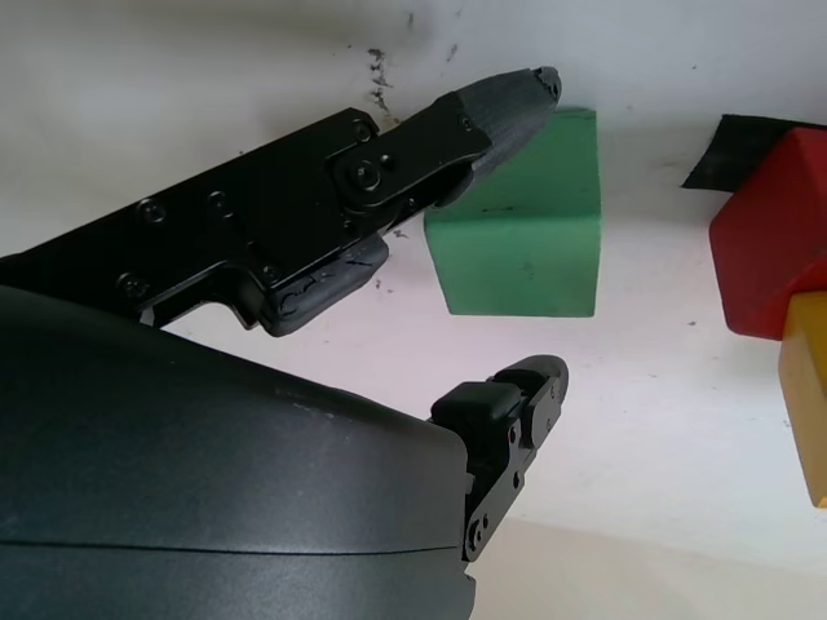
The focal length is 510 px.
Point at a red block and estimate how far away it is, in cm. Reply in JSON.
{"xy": [768, 233], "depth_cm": 14.9}
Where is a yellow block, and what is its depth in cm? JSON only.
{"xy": [803, 364], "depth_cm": 13.4}
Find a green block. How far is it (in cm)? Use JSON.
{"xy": [514, 246], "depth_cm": 14.3}
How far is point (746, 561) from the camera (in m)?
0.612
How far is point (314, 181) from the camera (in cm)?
8.9
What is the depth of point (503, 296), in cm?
16.2
